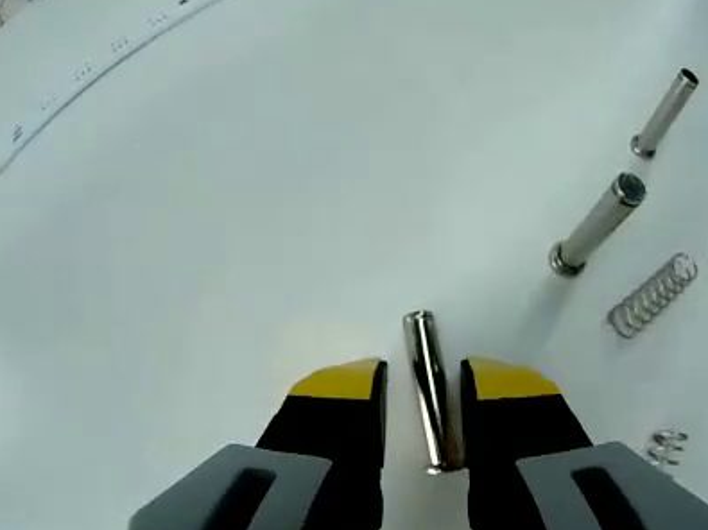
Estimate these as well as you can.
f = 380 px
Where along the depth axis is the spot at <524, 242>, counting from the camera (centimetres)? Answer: 14.8 centimetres
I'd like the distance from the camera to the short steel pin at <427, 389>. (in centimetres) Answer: 12.7 centimetres
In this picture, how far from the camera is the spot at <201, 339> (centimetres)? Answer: 14.8 centimetres
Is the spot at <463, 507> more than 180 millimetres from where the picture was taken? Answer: No
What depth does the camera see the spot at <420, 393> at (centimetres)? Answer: 12.8 centimetres
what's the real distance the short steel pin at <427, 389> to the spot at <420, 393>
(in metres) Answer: 0.003 metres
